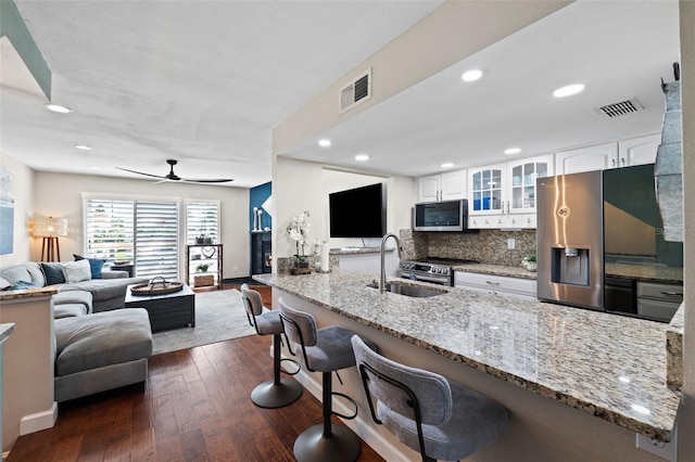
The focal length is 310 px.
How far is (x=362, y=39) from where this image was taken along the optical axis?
1741 millimetres

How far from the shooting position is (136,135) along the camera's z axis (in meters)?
3.45

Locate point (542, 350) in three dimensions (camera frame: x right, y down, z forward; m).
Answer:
(0.68, 0.42, 1.06)

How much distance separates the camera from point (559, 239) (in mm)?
2625

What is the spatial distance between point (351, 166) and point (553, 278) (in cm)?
234

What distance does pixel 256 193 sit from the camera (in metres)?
7.68

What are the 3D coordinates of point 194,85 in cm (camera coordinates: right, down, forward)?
(-114, -109, 228)

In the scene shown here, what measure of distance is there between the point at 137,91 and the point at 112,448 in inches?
97.4

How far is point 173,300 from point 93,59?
2.92 m

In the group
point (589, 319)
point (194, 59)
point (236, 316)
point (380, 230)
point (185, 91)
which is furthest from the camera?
point (236, 316)

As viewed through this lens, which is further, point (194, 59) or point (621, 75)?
point (194, 59)

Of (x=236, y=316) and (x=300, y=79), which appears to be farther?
(x=236, y=316)

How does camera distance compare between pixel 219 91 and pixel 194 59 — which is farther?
pixel 219 91

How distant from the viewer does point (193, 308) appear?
4.09 meters

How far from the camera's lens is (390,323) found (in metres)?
1.39

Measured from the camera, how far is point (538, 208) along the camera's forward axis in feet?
9.13

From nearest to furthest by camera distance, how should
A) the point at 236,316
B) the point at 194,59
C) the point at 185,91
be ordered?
the point at 194,59 < the point at 185,91 < the point at 236,316

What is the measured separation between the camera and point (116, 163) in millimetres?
4914

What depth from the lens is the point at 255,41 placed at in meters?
1.76

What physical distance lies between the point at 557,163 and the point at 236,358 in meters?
3.76

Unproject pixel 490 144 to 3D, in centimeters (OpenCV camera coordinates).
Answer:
(131, -79, 280)

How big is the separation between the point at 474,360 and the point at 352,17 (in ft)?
5.47

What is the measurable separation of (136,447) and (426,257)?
3.82m
